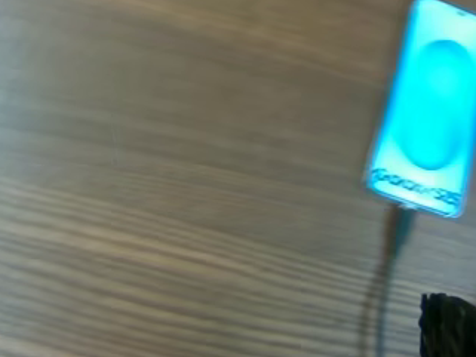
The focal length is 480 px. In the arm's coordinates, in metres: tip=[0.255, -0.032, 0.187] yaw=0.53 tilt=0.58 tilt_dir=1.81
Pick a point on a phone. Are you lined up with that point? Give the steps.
Phone: pixel (418, 171)
Going straight down, the gripper lands at: (144, 232)
Offset right in the image ≈ 0.188 m
Offset up in the image ≈ 0.040 m
Image right, in the arm's axes = (cos(yaw), sin(yaw)) = (cos(0.53), sin(0.53)) = (0.863, 0.506)
Image up, in the arm's axes = (-sin(yaw), cos(yaw)) = (-0.506, 0.863)
Move = offset right · image right + offset up · image up = 0.188 · (0.863, 0.506) + 0.040 · (-0.506, 0.863) = (0.142, 0.130) m
Goal = tip + move = (0.255, -0.032) + (0.142, 0.130) = (0.397, 0.098) m
Distance to move = √(0.142² + 0.130²) = 0.193 m
Lined up (within 0.02 m)? 0.193 ≥ 0.02, so no
